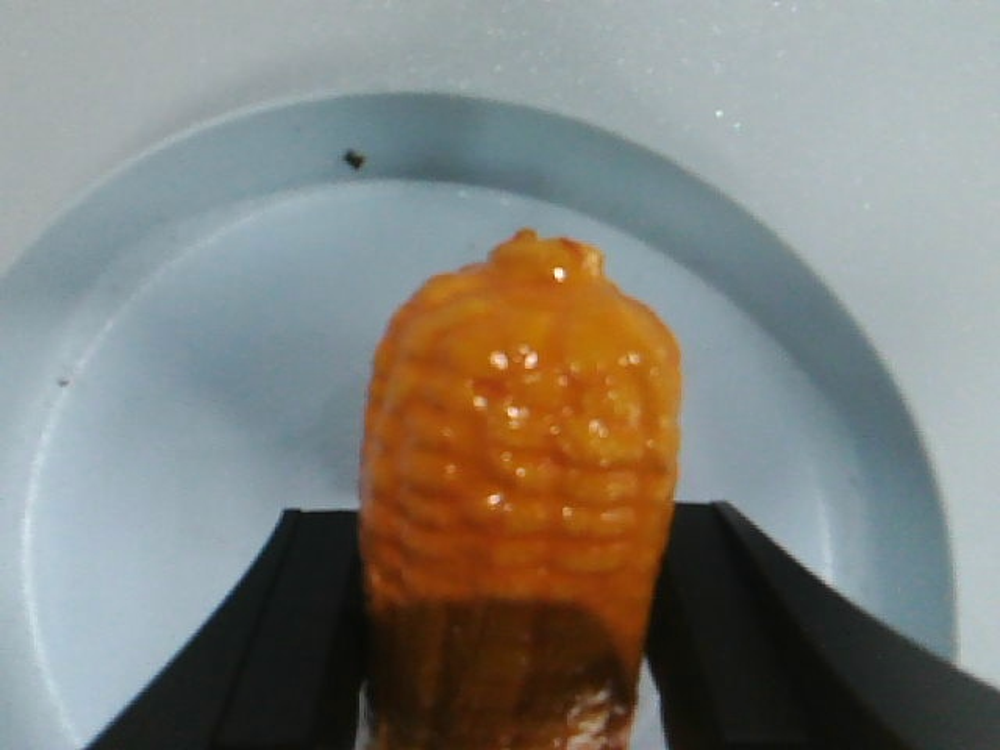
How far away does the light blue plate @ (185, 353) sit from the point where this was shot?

146mm.

